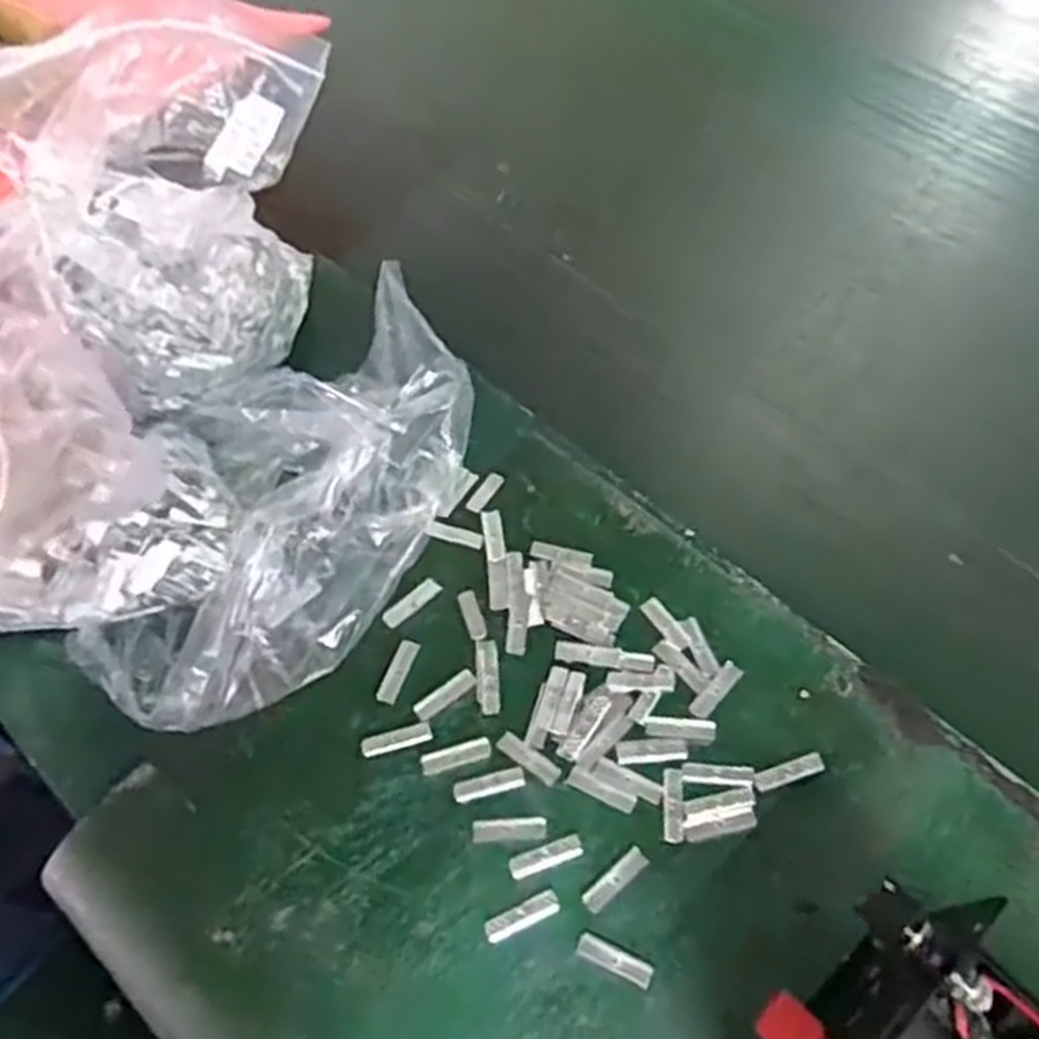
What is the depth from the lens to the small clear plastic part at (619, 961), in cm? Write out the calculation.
Edges: (578, 940), (652, 979)
Physical size parallel to the image plane: about 3.3 cm
Size in the image = sqrt((652 - 578)^2 + (979 - 940)^2) = 84 px
Focal length: about 950 px
Distance = focal length * physical size / size in the image = 950 * 3.3 / 84 = 37.3 cm
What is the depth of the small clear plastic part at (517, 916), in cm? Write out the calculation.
Edges: (485, 937), (558, 898)
Physical size parallel to the image plane: about 3.3 cm
Size in the image = sqrt((558 - 485)^2 + (937 - 898)^2) = 83 px
Distance = focal length * physical size / size in the image = 950 * 3.3 / 83 = 37.8 cm
